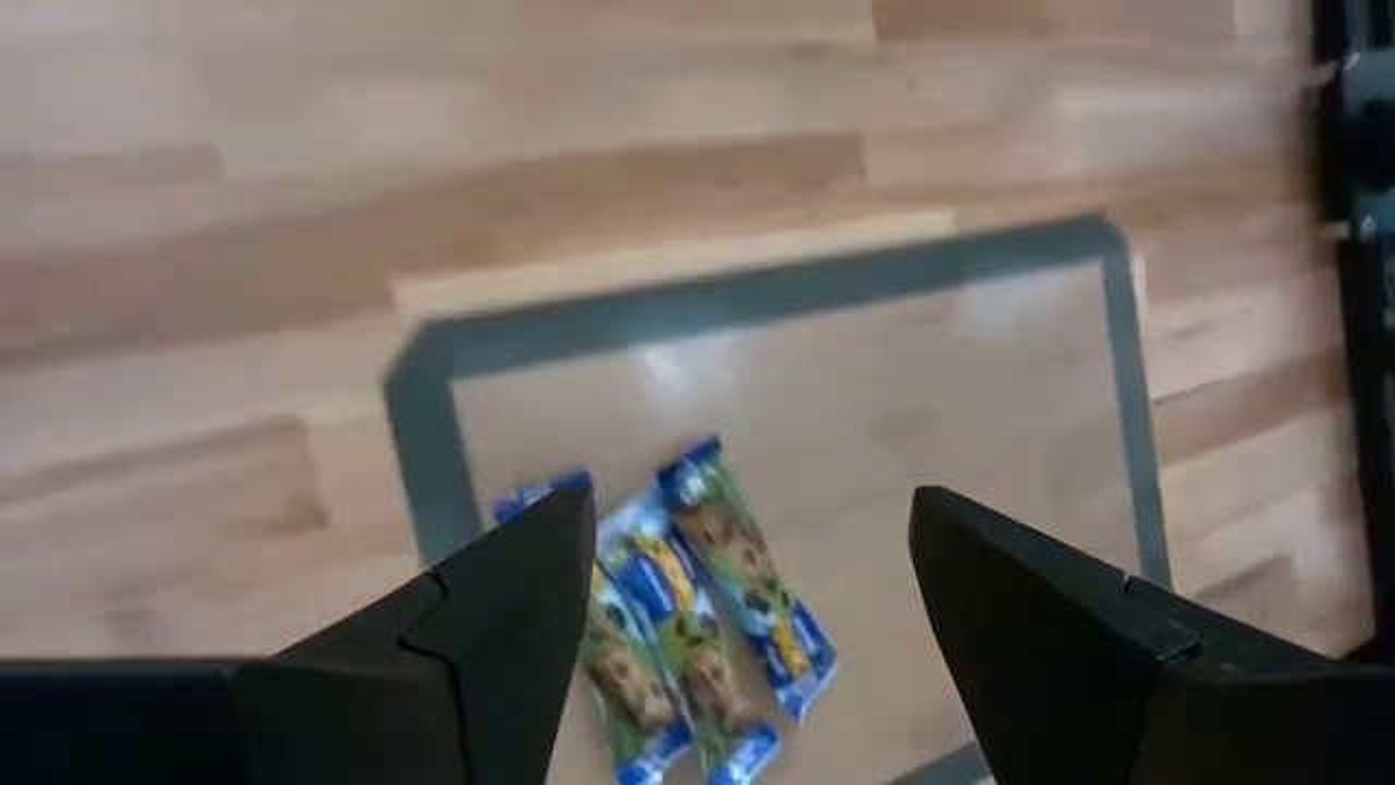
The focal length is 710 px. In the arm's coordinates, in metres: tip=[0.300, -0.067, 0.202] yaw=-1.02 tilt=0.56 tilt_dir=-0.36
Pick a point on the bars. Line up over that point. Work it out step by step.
Bars: pixel (681, 622)
Spot straight below the gripper: (508, 437)
Offset right in the picture: about 0.067 m
Offset up in the picture: about -0.081 m
Picture right, in the arm's axes = (cos(yaw), sin(yaw)) = (cos(-1.02), sin(-1.02)) = (0.523, -0.852)
Picture up, in the arm's axes = (-sin(yaw), cos(yaw)) = (0.852, 0.523)
Move = offset right * picture right + offset up * picture up = 0.067 * (0.523, -0.852) + (-0.081) * (0.852, 0.523) = (-0.034, -0.099) m
Target = tip + move = (0.300, -0.067) + (-0.034, -0.099) = (0.266, -0.166) m
Length of the move = sqrt((-0.034)^2 + (-0.099)^2) = 0.105 m
Lined up before the move (within 0.02 m)? 0.105 >= 0.02, so no
